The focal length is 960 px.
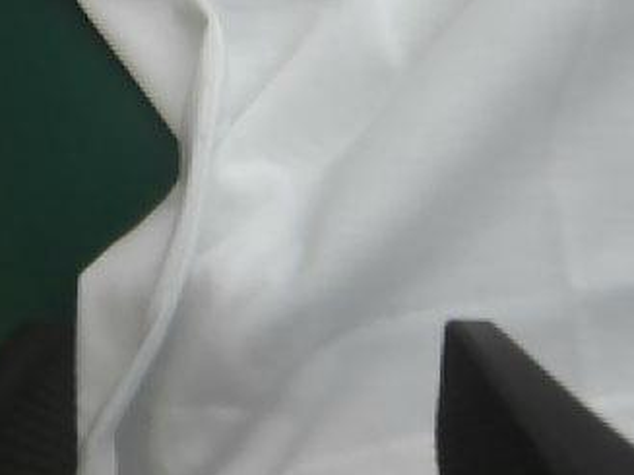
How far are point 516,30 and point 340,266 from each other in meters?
0.068

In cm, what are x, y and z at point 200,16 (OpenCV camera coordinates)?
(-2.7, -5.2, 21.9)

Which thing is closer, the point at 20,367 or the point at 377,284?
the point at 20,367

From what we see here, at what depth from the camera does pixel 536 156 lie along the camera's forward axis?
228mm

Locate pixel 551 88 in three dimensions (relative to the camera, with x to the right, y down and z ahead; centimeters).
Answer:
(5.4, -3.5, 22.5)

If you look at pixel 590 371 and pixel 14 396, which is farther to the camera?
pixel 590 371

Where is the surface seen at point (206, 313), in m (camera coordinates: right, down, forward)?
(-0.024, 0.016, 0.206)

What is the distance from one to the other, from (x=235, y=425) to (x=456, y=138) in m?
0.080

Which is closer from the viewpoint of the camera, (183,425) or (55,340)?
(55,340)

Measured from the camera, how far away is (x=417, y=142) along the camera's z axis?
21.6 centimetres

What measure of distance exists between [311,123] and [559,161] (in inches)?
2.32

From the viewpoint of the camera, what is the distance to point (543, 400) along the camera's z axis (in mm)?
99

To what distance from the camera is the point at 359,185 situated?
216 millimetres

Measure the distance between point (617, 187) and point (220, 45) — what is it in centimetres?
9.8

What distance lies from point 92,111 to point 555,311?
4.59 inches

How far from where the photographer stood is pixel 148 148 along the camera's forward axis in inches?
8.70

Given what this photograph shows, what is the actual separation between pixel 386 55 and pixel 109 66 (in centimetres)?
6.5

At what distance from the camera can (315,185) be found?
0.220 m

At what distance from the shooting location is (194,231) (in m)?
0.210

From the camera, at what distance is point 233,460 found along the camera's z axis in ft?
0.712

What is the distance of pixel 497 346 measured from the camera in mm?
111
